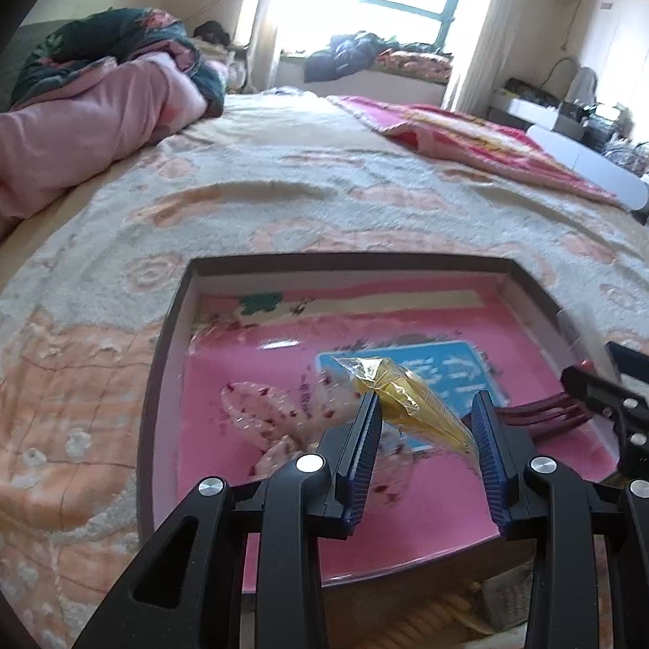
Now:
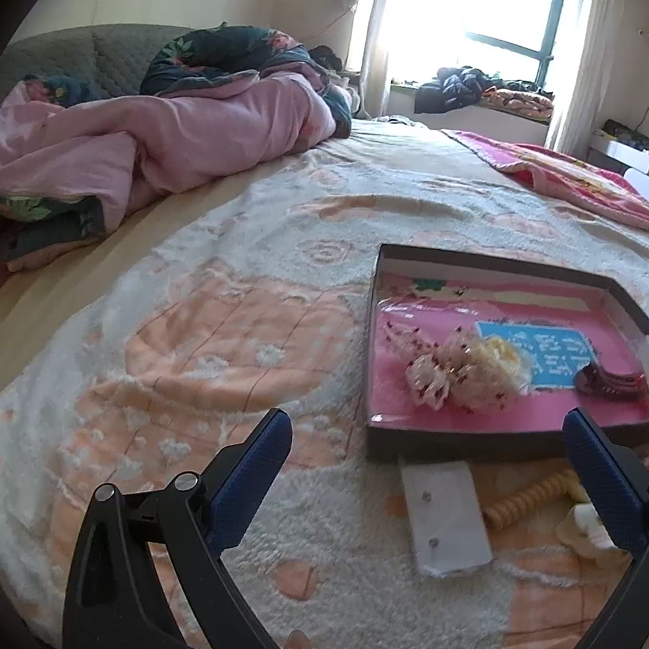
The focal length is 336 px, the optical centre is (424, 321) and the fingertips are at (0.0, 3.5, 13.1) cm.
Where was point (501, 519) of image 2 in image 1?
out of view
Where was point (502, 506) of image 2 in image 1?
out of view
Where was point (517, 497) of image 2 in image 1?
[386, 638]
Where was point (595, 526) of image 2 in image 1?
out of view
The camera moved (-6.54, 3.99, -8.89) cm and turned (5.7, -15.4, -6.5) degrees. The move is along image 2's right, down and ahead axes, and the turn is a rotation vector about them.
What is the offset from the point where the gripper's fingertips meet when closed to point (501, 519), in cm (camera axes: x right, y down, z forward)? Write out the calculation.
In image 1: out of view, so can't triangulate
Depth by eye ≈ 15.8 cm
Right of the camera ≈ 4.3 cm
Down from the camera ≈ 10.9 cm
From the fingertips = (right, down, depth) - fingertips = (4.3, 10.9, 15.8) - (0.0, 3.5, 13.1) = (4.3, 7.4, 2.7) cm
Is that point where the fingertips would close? no
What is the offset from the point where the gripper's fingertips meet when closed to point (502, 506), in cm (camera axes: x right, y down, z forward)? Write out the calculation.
In image 1: out of view, so can't triangulate
Depth by eye ≈ 16.3 cm
Right of the camera ≈ 4.4 cm
Down from the camera ≈ 10.3 cm
From the fingertips = (right, down, depth) - fingertips = (4.4, 10.3, 16.3) - (0.0, 3.5, 13.1) = (4.4, 6.8, 3.2) cm
Is that point where the fingertips would close? no
